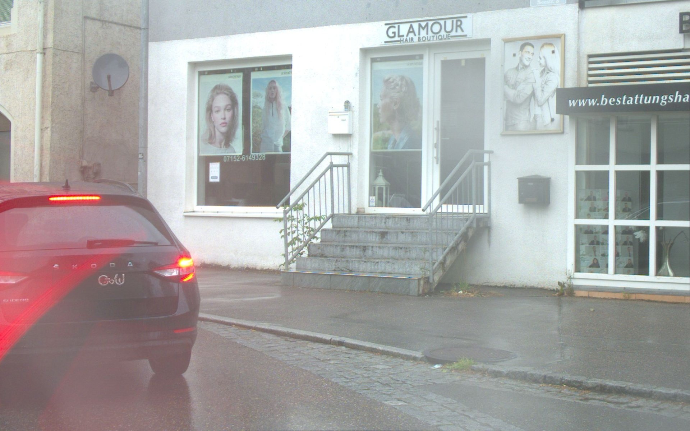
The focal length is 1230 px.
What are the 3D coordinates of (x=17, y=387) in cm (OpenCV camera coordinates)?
(-219, 118, 829)

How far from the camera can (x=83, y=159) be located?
73.2ft

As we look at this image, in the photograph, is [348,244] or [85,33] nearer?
[348,244]

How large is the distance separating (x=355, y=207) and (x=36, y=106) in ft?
24.4

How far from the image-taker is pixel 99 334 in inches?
321

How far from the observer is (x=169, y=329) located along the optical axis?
325 inches

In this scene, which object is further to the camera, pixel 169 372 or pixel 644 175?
pixel 644 175

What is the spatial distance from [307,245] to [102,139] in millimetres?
6161

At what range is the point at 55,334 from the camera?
809 centimetres

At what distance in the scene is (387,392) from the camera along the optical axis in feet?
29.5

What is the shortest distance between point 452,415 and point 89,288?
2549 mm

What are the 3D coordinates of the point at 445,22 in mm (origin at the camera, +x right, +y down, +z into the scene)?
(1400, -2570, 16858)

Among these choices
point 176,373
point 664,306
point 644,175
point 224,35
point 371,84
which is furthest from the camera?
point 224,35

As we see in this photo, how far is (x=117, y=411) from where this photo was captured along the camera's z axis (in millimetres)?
8104

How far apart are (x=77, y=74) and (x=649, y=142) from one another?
1085 cm

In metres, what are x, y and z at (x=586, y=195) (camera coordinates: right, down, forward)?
(3.02, -0.19, 15.24)

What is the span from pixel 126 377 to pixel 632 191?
9.18 metres

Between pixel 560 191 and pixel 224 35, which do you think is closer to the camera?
pixel 560 191

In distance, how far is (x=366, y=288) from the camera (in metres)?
15.5

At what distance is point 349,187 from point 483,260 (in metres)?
2.41

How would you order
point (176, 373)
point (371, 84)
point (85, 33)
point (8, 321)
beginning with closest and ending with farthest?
1. point (8, 321)
2. point (176, 373)
3. point (371, 84)
4. point (85, 33)

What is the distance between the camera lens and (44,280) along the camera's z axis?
26.3 ft

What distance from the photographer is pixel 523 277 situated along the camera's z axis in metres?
16.1
